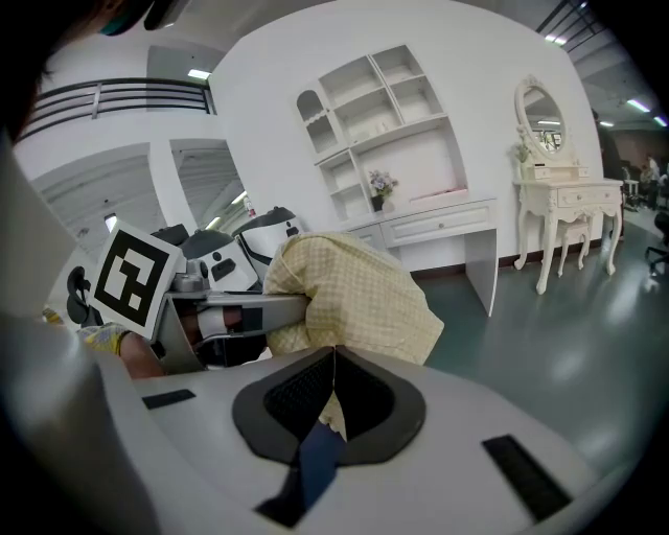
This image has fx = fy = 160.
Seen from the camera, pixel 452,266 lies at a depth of 48.5 inches.
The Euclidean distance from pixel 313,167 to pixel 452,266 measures 59.5 inches.
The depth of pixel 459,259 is 46.3 inches.
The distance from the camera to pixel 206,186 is 100.1 inches.
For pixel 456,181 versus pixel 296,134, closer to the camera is pixel 456,181.
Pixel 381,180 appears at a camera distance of 38.7 inches.
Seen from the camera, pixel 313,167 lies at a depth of 48.0 inches.
